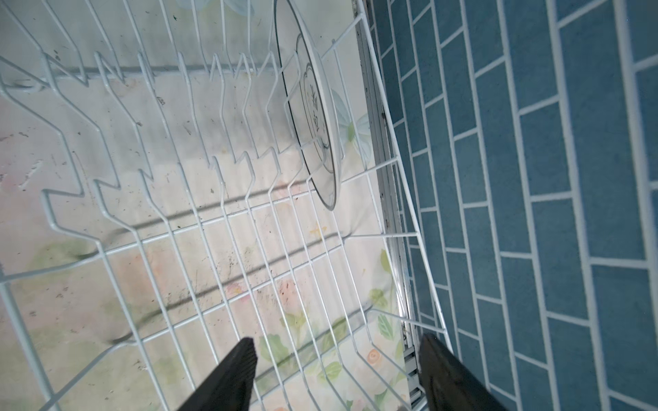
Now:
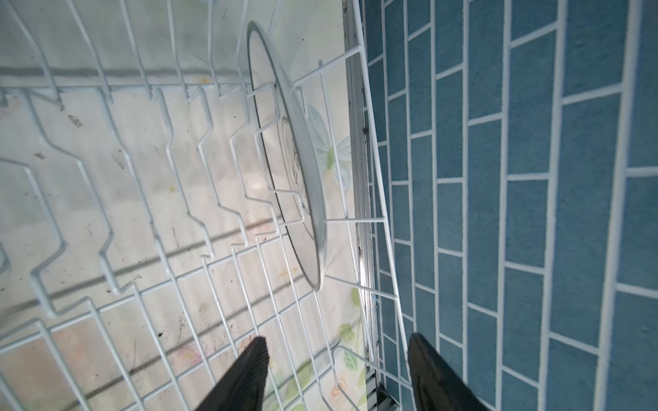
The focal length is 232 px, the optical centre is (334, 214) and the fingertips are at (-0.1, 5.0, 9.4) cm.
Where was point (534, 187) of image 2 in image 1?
[546, 113]
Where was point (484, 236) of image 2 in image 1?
[506, 177]
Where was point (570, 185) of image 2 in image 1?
[581, 99]
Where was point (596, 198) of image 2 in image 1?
[609, 102]
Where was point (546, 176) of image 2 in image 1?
[556, 98]
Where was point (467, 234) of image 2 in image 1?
[489, 181]
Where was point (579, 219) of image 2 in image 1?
[596, 129]
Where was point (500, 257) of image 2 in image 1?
[525, 193]
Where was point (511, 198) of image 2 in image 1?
[525, 132]
